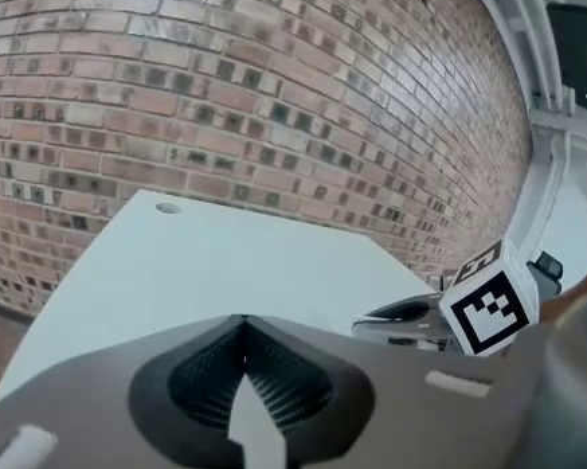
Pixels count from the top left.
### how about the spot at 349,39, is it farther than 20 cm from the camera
yes

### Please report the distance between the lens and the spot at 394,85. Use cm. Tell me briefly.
Depth: 59.1 cm.

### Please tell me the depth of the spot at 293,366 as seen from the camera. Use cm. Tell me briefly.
Around 7.4 cm.

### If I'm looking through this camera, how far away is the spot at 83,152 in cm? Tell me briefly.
Around 30.7 cm.

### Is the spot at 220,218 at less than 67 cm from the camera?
yes

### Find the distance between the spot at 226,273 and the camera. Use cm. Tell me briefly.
Roughly 28.8 cm from the viewpoint.

